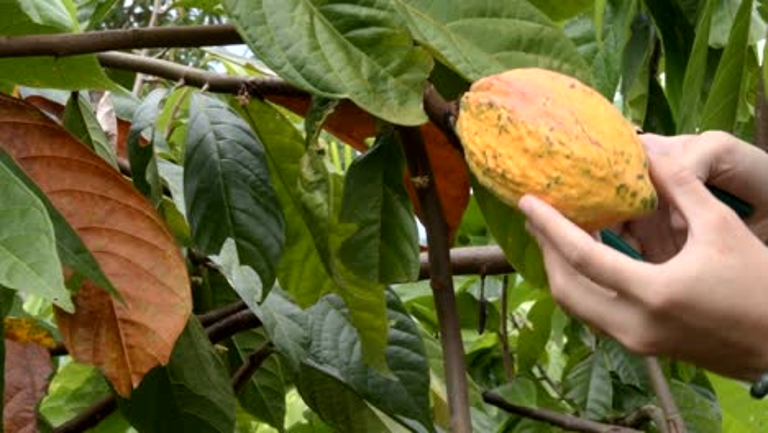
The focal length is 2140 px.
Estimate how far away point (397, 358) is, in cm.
170.2
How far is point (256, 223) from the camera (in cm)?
160.9
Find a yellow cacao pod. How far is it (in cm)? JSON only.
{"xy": [555, 146], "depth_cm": 133.5}
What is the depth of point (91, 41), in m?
1.48
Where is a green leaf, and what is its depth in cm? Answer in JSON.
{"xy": [317, 230], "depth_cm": 150.5}
